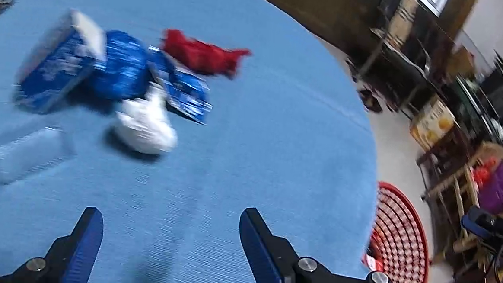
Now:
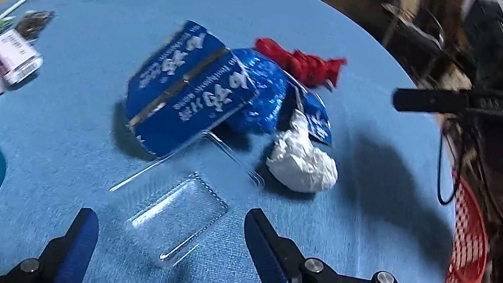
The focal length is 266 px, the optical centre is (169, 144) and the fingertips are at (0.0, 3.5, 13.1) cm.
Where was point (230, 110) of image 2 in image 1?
[80, 75]
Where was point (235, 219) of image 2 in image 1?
[74, 163]
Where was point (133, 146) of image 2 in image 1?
[23, 101]
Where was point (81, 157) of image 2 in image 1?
out of view
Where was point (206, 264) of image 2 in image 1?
[35, 189]
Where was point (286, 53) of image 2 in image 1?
[183, 41]
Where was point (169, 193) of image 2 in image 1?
[30, 135]
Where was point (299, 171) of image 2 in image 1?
[126, 127]
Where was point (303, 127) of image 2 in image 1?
[157, 97]
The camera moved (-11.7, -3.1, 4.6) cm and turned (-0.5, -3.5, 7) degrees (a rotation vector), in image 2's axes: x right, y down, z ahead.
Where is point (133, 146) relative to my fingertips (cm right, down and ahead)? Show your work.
In image 1: (23, 101)
Lens distortion: too large to triangulate
Depth ≈ 22.0 cm
Right of the camera = (x − centre x) × depth ÷ focal length = (133 − 169) × 22.0 ÷ 266 = -3.0 cm
Down from the camera = (y − centre y) × depth ÷ focal length = (146 − 144) × 22.0 ÷ 266 = 0.2 cm
Offset = (right, down, depth) − fingertips = (-3.0, 0.2, 22.0) − (0.0, 3.5, 13.1) = (-3.0, -3.3, 8.9) cm
Between the fingers? no
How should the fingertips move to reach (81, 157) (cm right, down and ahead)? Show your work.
In image 1: out of view, so can't triangulate
Depth ≈ 21.0 cm
Right of the camera ≈ -7.2 cm
Down from the camera ≈ 1.1 cm
Offset = (right, down, depth) − fingertips = (-7.2, 1.1, 21.0) − (0.0, 3.5, 13.1) = (-7.2, -2.4, 7.9) cm
Between the fingers? no
